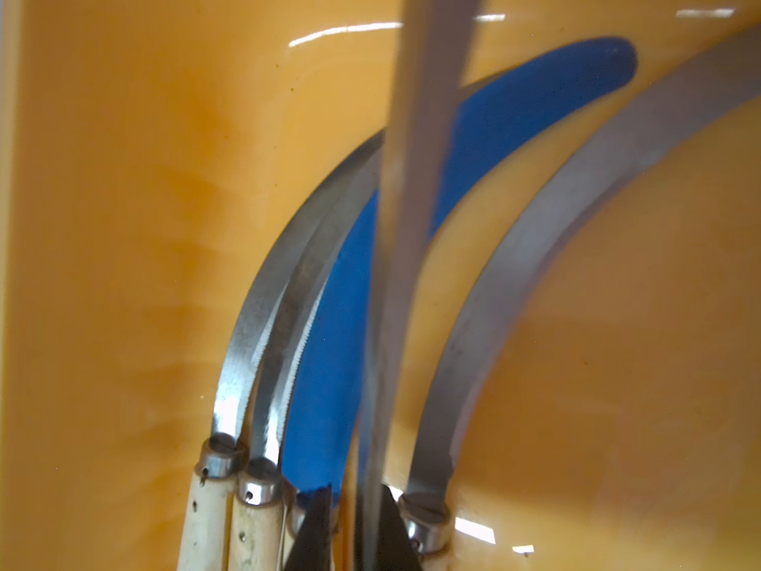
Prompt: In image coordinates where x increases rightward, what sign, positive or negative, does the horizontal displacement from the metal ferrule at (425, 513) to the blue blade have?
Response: Positive.

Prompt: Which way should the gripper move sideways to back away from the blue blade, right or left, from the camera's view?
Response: Left.

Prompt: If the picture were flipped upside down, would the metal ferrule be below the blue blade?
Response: No.

